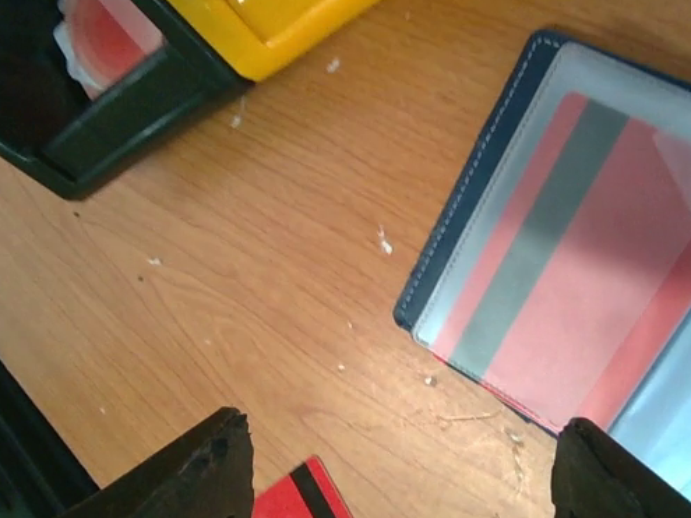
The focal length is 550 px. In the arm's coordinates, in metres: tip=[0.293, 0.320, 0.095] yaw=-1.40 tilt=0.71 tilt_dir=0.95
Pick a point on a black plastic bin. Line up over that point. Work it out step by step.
Black plastic bin: at (20, 102)
Where the gripper would land: (534, 365)
Offset right in the picture ≈ -0.209 m
Offset up in the picture ≈ 0.097 m
Picture right, in the arm's axes = (cos(yaw), sin(yaw)) = (cos(-1.40), sin(-1.40)) = (0.170, -0.985)
Picture up, in the arm's axes = (-sin(yaw), cos(yaw)) = (0.985, 0.170)
Move = offset right × picture right + offset up × picture up = -0.209 × (0.170, -0.985) + 0.097 × (0.985, 0.170) = (0.060, 0.222) m
Target = tip + move = (0.293, 0.320) + (0.060, 0.222) = (0.353, 0.542) m
Length of the move = √(0.060² + 0.222²) = 0.230 m
Lined up before the move (within 0.02 m)? 0.230 ≥ 0.02, so no
